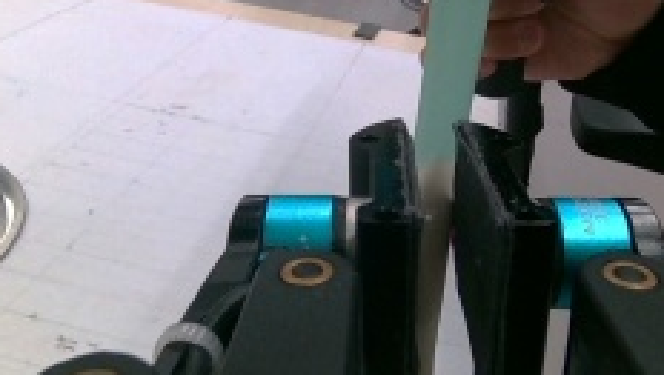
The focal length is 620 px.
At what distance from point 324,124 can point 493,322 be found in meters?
0.337

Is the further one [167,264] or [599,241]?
[167,264]

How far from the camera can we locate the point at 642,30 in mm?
252

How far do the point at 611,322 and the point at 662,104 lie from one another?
254 millimetres

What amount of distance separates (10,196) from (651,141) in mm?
348

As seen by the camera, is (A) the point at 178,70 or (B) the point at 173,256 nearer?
(B) the point at 173,256

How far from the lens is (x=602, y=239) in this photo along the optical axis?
0.077 meters

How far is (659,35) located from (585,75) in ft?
0.113

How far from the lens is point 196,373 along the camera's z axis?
0.062 metres

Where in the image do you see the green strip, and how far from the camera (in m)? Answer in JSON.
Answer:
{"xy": [462, 30], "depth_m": 0.111}

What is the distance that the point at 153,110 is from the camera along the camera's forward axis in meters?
0.402

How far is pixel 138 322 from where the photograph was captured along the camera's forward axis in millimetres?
255

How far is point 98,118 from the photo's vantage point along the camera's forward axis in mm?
386

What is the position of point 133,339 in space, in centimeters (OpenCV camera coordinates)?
(-7.6, 5.8, 24.7)

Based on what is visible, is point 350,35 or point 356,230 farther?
point 350,35

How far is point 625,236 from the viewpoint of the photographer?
0.254 ft

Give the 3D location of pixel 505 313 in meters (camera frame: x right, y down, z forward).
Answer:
(0.022, 0.016, 0.078)

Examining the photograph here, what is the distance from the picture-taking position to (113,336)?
24.8 cm
